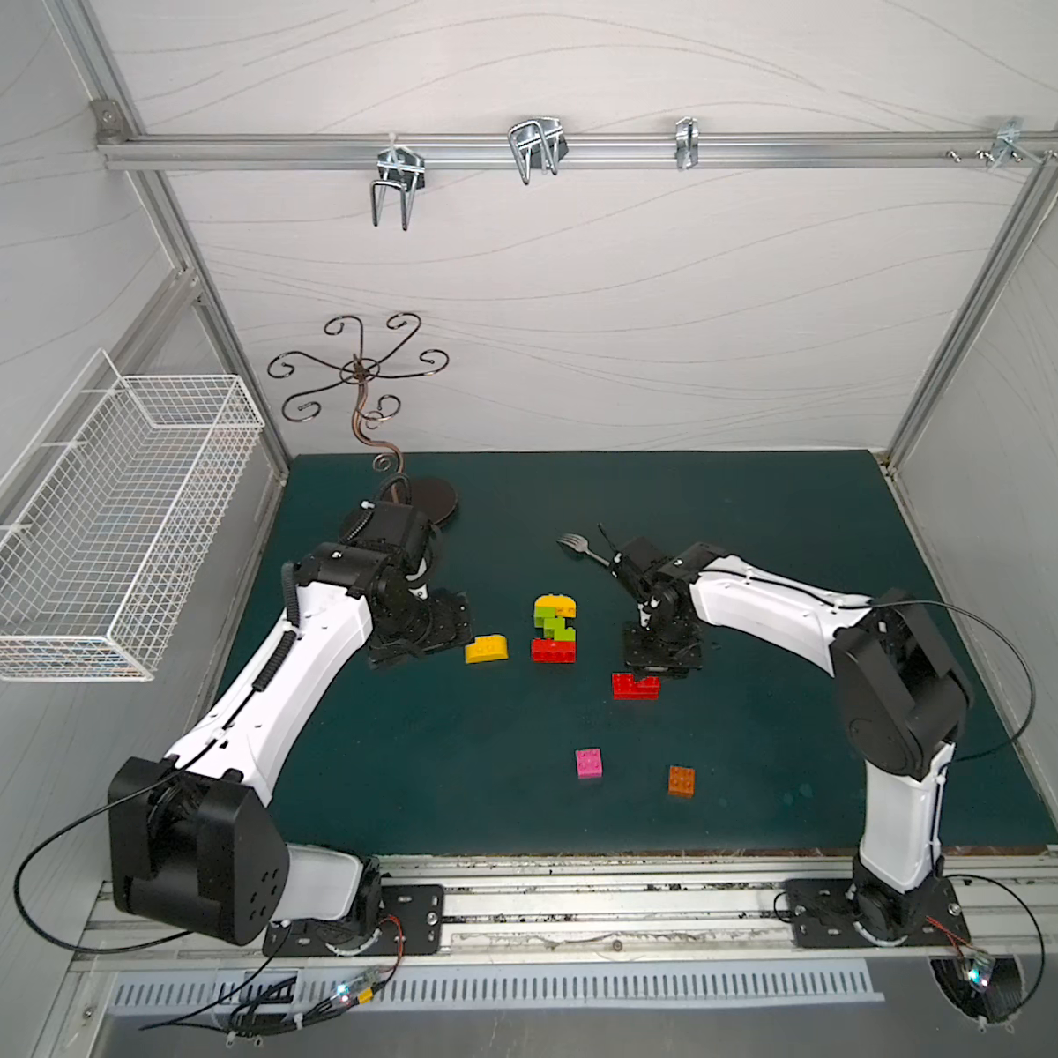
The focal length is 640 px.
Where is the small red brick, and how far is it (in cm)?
(546, 651), 95.9 cm
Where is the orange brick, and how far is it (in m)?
(681, 778), 0.841 m
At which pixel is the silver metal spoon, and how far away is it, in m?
(577, 543), 1.102 m
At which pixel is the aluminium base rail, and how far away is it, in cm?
(1020, 906), 68.8 cm
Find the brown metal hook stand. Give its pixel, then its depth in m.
(435, 501), 1.141 m
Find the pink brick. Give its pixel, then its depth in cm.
(590, 763), 85.7 cm
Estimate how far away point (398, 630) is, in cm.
68.0
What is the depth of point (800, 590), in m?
0.595
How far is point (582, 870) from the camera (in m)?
0.809
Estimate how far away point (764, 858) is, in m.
0.801
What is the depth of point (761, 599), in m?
0.618
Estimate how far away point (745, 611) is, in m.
0.621
